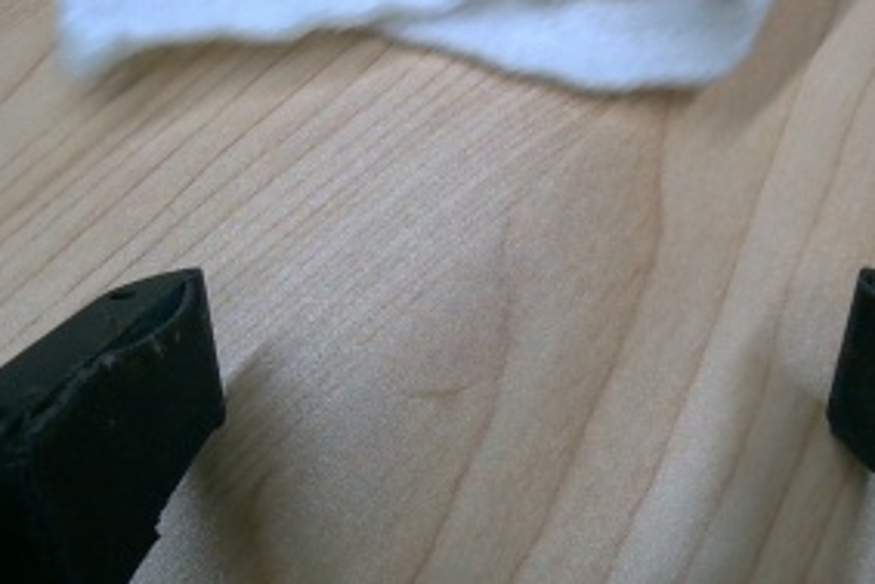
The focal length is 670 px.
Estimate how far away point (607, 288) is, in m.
0.105
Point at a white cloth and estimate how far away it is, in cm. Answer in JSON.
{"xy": [601, 16], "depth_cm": 12.7}
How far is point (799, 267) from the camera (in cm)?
10.6
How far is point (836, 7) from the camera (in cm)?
12.9
